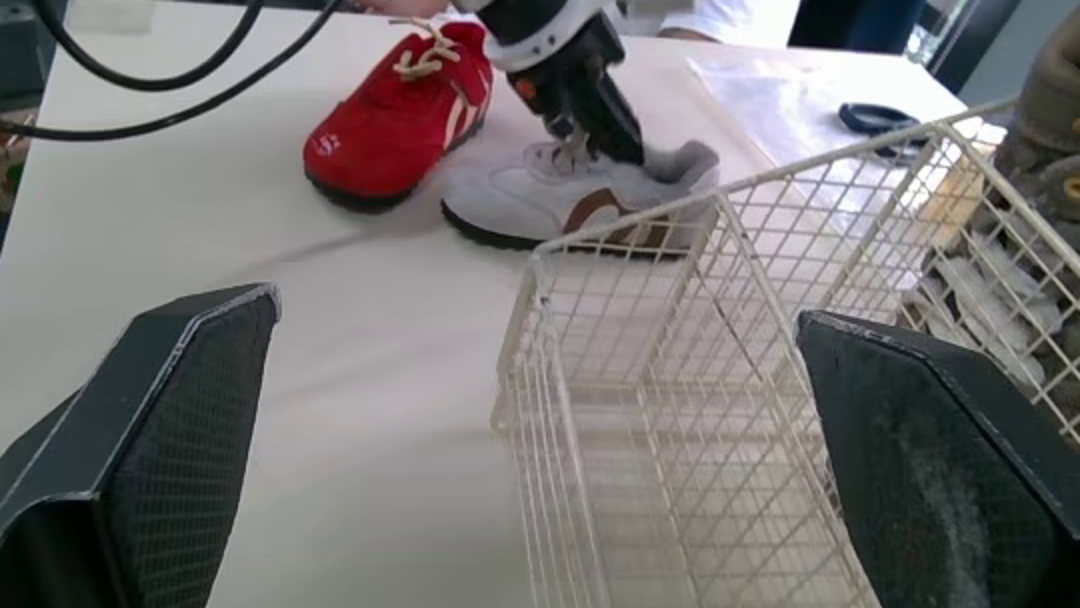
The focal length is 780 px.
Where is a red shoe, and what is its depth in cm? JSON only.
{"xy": [423, 99], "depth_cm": 47.6}
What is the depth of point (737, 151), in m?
0.57
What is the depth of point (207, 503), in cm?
7.8
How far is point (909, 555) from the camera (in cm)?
7.5
